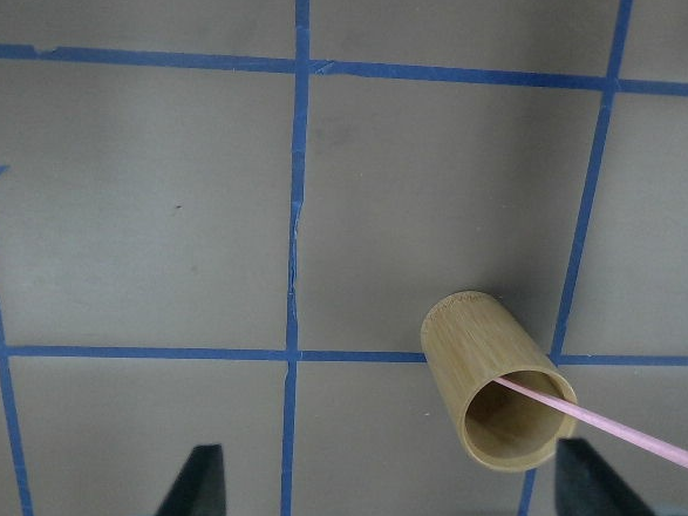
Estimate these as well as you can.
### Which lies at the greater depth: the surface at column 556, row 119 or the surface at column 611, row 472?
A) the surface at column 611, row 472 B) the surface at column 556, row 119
B) the surface at column 556, row 119

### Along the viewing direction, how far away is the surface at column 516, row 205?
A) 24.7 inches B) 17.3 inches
B) 17.3 inches

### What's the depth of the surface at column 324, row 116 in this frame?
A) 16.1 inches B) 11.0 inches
A) 16.1 inches

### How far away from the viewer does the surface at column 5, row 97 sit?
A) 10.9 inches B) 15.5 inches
B) 15.5 inches

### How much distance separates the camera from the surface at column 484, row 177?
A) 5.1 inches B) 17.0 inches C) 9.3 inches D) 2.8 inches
B) 17.0 inches

